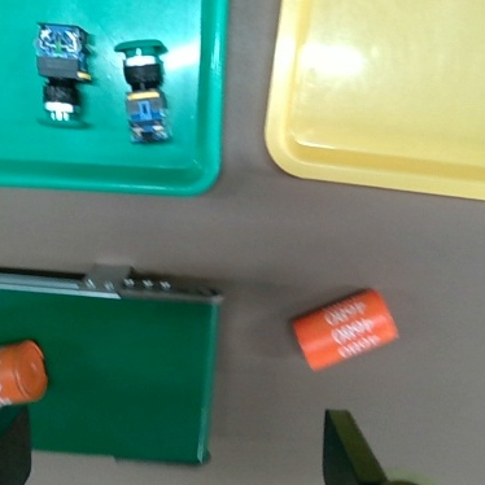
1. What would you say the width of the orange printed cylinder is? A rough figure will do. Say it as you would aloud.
five centimetres
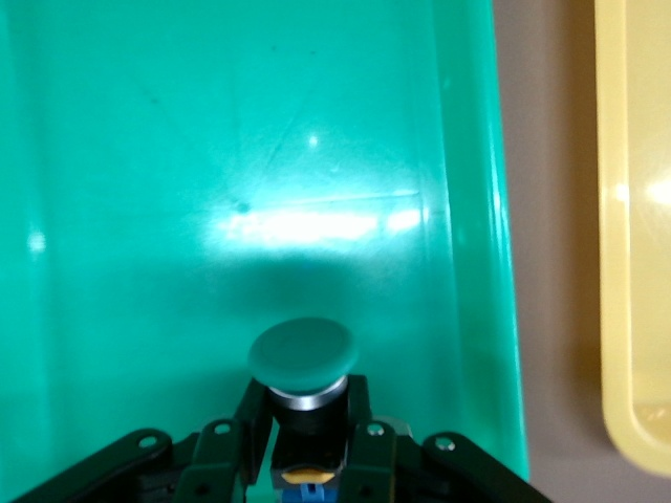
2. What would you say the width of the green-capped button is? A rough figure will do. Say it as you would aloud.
four centimetres
